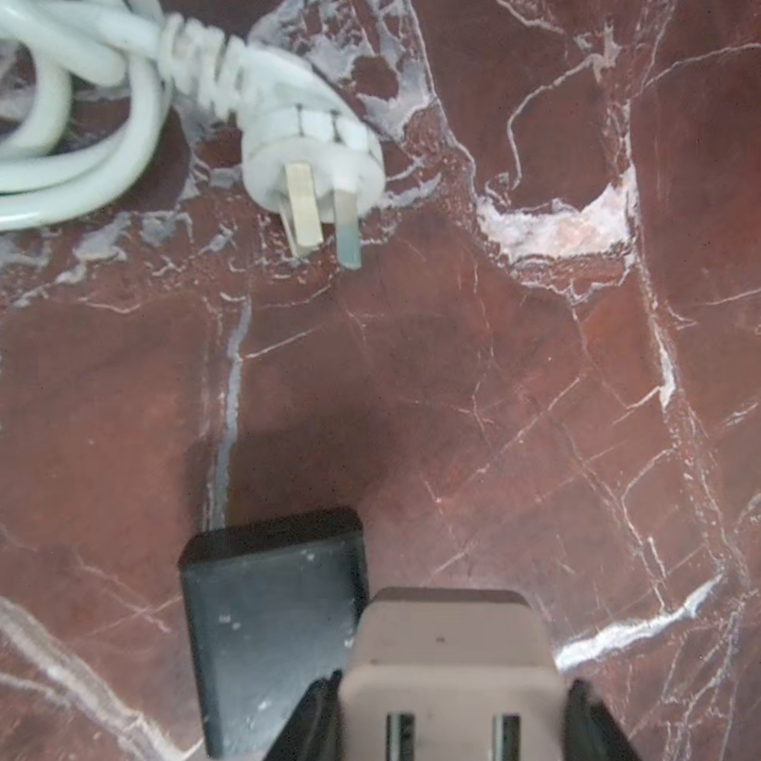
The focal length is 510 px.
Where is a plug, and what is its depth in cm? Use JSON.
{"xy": [451, 691], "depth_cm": 8.5}
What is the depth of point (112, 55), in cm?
11.8
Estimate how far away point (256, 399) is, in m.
0.154
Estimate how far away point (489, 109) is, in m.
0.170
